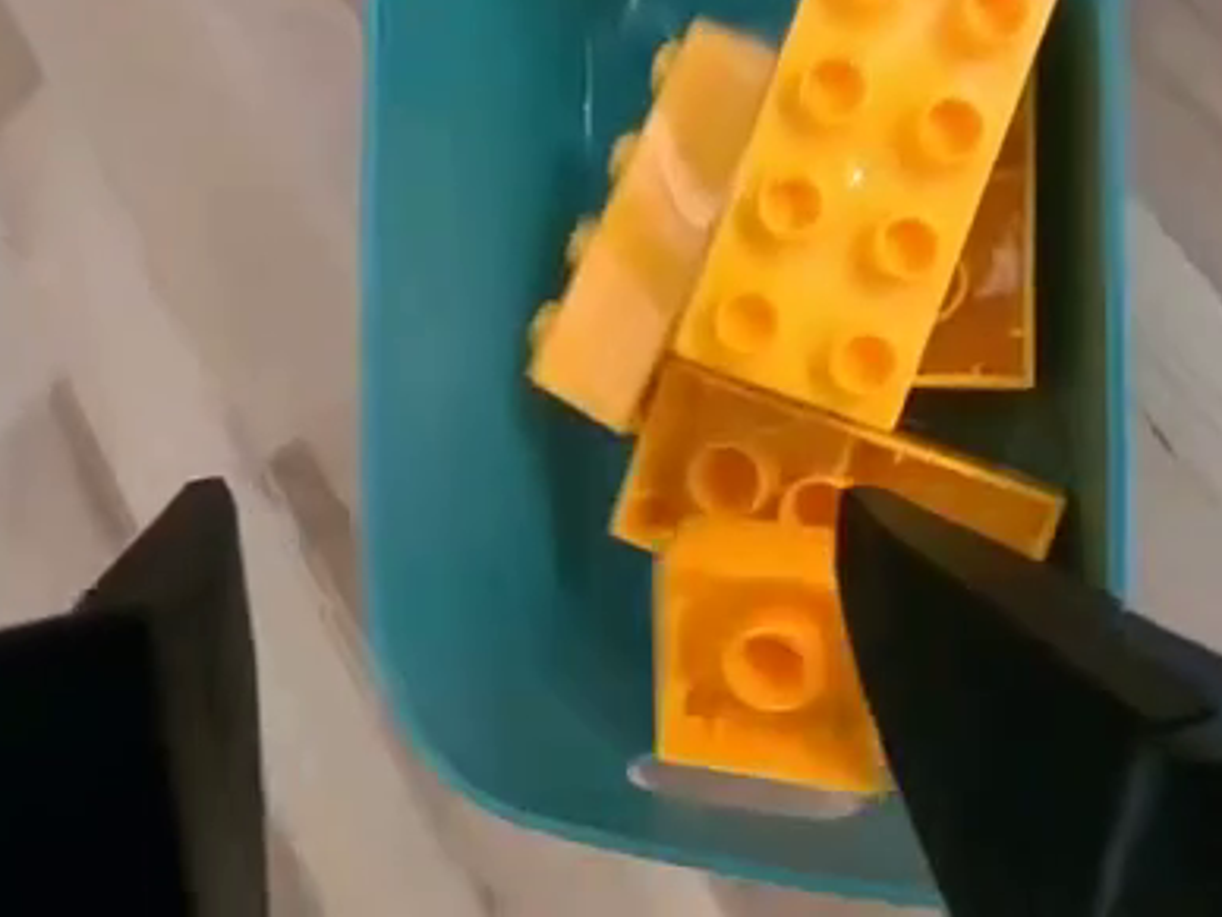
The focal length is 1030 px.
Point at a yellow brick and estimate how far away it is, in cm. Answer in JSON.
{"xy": [981, 338], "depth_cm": 15.2}
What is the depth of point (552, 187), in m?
0.20
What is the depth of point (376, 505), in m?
0.15
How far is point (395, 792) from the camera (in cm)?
22.3
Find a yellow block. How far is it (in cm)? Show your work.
Position in the image: (763, 716)
Edges: (771, 524), (771, 779)
Apparent size = 779 - 524 = 255 px
Physical size ≈ 3.5 cm
Depth = focal length * physical size / apparent size = 1030 * 3.5 / 255 = 14.1 cm
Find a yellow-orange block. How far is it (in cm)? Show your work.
Position in the image: (905, 64)
Edges: (757, 122), (976, 204)
Apparent size = sqrt((976 - 757)^2 + (204 - 122)^2) = 234 px
Physical size ≈ 3.1 cm
Depth = focal length * physical size / apparent size = 1030 * 3.1 / 234 = 13.6 cm
